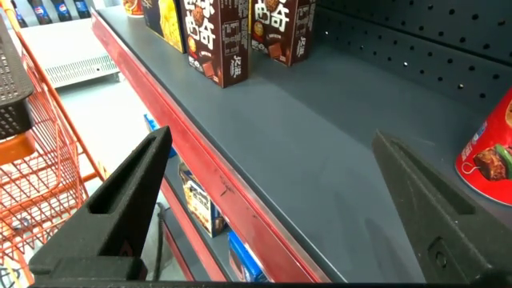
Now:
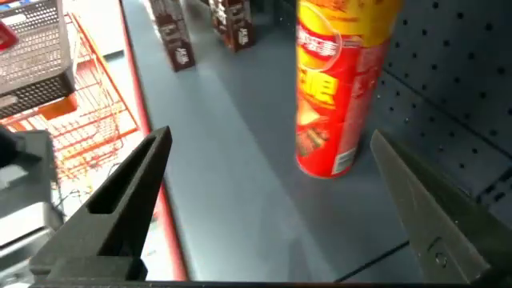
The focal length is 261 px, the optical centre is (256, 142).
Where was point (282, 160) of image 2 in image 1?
hidden
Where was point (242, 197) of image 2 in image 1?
hidden
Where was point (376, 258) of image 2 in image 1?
out of view
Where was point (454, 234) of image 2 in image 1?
on the gripper
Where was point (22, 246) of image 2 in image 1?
out of view
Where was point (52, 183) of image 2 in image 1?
hidden
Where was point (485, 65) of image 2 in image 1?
out of view
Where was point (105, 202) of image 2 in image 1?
on the gripper
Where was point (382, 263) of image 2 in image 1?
out of view
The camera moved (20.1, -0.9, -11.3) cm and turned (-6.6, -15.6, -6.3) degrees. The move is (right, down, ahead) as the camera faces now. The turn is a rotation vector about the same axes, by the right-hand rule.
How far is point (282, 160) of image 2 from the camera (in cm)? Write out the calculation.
In image 1: hidden, so can't triangulate
Estimated depth ≈ 33.5 cm
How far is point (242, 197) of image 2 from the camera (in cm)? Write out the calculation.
In image 1: hidden, so can't triangulate
Estimated depth ≈ 30.8 cm
